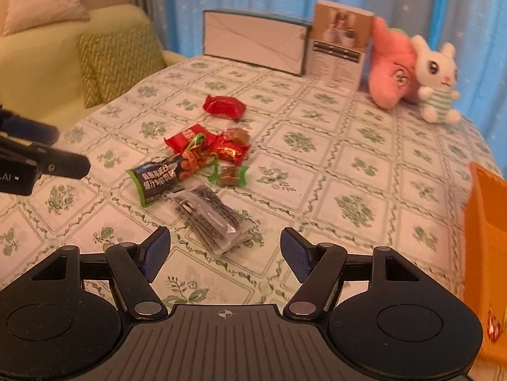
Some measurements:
The camera depth at the black-and-green bag near x=159, y=177 is two hundred eighty-four millimetres.
The camera depth at the small green-wrapped candy near x=229, y=176 is two hundred ninety-eight millimetres.
The camera depth at the lone red packet near x=225, y=106 is four hundred six millimetres.
Measured in 3D, the distance from the small green-wrapped candy near x=229, y=176 to the black-and-green bag near x=159, y=177 is seventy-eight millimetres.
The estimated length of the lone red packet near x=225, y=106 is sixty-seven millimetres.
To fit around the lone red packet near x=225, y=106, the fingers should spread thirty-six millimetres.
